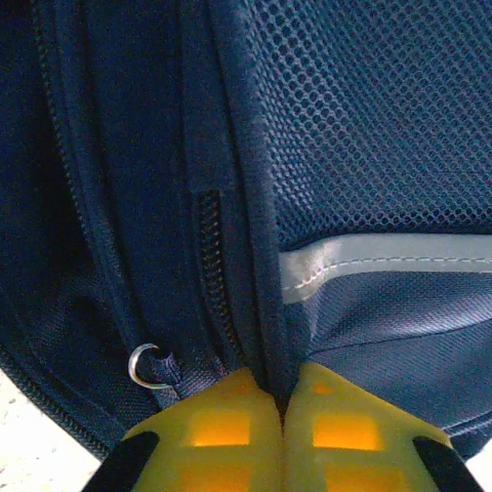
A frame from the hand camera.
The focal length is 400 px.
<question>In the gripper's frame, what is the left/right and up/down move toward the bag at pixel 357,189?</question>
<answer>right 16 millimeters, up 44 millimeters</answer>
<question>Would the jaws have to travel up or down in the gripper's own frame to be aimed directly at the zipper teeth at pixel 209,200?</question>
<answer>up</answer>
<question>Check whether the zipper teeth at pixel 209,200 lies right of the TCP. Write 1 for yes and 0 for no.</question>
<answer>0</answer>
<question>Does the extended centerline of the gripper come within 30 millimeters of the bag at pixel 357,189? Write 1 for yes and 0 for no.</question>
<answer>0</answer>
